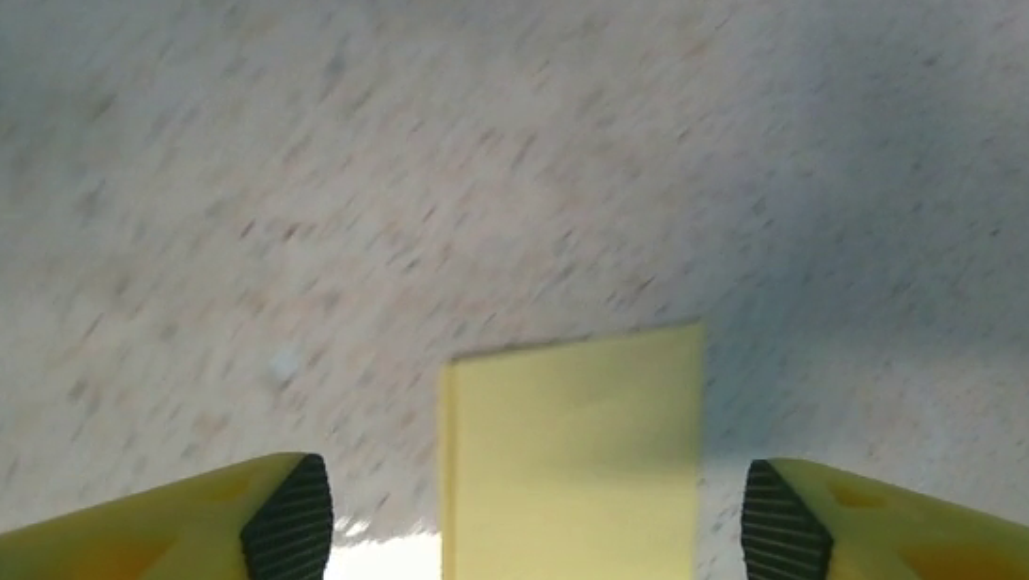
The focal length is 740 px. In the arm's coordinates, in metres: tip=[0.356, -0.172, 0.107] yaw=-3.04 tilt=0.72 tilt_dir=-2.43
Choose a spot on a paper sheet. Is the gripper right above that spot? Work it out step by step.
Paper sheet: at (574, 507)
Spot straight below the gripper: (302, 340)
Error right in the image ~ 0.081 m
Error up in the image ~ -0.063 m
Image right, in the arm's axes = (cos(yaw), sin(yaw)) = (cos(-3.04), sin(-3.04)) = (-0.995, -0.101)
Image up, in the arm's axes = (-sin(yaw), cos(yaw)) = (0.101, -0.995)
Move = error right * image right + error up * image up = 0.081 * (-0.995, -0.101) + (-0.063) * (0.101, -0.995) = (-0.087, 0.055) m
Target = tip + move = (0.356, -0.172) + (-0.087, 0.055) = (0.269, -0.117) m
Distance to move = sqrt((-0.087)**2 + 0.055**2) = 0.103 m
Lined up (within 0.02 m)? 0.103 >= 0.02, so no
